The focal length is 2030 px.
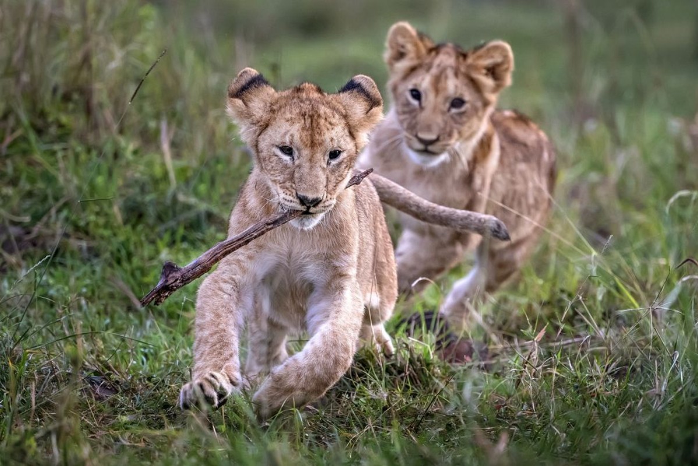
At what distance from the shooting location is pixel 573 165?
17.1 metres

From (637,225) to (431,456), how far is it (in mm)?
8872

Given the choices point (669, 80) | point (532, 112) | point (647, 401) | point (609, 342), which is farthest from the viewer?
point (669, 80)

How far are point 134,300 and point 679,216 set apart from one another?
4.66m

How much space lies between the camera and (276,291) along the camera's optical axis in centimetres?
809

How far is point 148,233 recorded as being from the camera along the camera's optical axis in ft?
37.5

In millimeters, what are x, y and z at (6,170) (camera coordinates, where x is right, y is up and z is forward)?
(-1969, 356, 11672)

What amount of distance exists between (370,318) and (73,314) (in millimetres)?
1211

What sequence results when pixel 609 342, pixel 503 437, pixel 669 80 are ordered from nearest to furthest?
pixel 503 437 < pixel 609 342 < pixel 669 80

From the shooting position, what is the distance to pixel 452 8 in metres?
30.8

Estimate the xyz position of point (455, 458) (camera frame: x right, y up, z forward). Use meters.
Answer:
(0.32, -0.68, 6.18)

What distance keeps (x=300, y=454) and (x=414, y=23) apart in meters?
22.2

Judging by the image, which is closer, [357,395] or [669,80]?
[357,395]

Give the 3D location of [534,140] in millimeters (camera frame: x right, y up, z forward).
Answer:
(1260, 626, 13789)

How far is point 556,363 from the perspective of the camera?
7.90 metres

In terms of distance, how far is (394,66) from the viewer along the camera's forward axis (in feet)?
42.1

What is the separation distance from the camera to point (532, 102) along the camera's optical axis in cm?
2155

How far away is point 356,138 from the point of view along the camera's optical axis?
7.94m

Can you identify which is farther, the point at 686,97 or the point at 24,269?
the point at 686,97

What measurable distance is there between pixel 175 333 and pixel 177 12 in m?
5.50

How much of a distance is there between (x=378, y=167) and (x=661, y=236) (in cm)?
183

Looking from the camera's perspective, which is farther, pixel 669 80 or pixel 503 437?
pixel 669 80

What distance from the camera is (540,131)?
46.7ft
